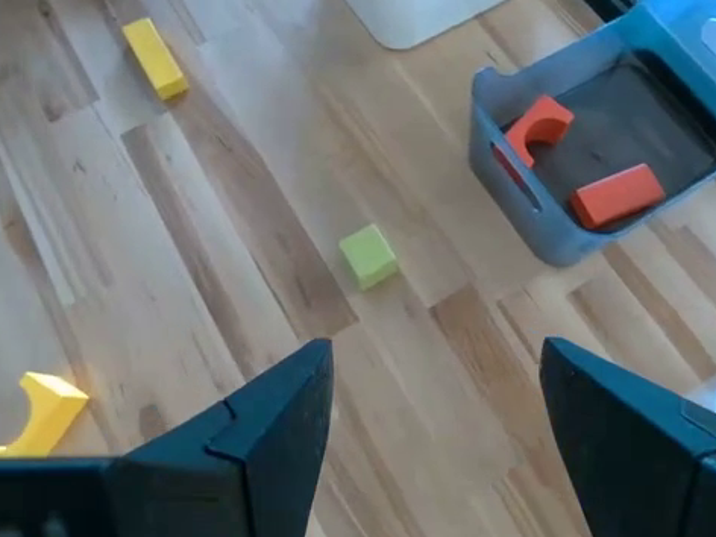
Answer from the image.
If the camera image were mistakenly flipped horizontally, would the red block at (615, 197) appear to the left or right of the gripper? left
If this photo were mirrored horizontally, which would appear on the right, the green cube at (364, 248) or the red block at (615, 197)? the green cube
